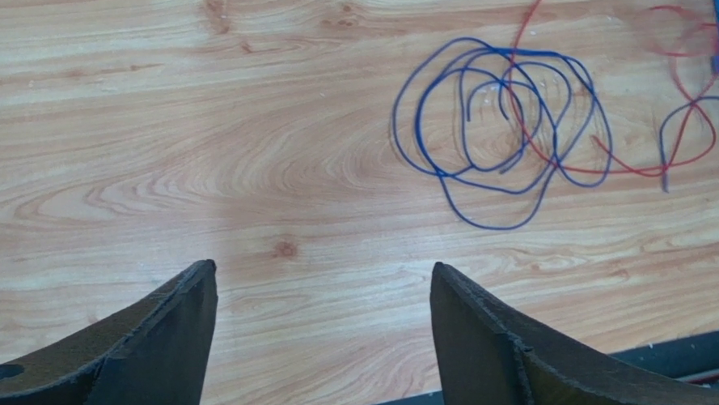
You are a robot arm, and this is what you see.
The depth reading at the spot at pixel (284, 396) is 35.1 centimeters.
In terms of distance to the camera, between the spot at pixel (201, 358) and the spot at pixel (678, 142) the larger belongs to the spot at pixel (678, 142).
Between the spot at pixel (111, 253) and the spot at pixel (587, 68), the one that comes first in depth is the spot at pixel (111, 253).
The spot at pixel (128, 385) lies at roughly 8.0 centimeters from the camera.
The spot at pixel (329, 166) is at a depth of 36.9 centimeters.
